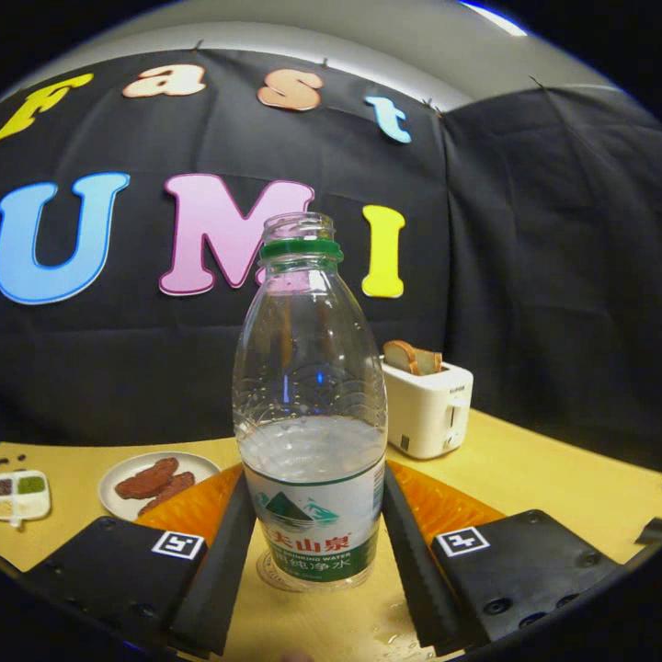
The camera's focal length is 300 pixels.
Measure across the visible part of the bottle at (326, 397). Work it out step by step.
Real span ≈ 5.8 cm
Edges: (233, 403), (385, 394)
Apparent span = √((385 - 233)² + (403 - 394)²) = 152 px
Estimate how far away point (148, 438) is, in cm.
52.5
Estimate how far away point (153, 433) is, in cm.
53.0
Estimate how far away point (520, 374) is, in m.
0.86
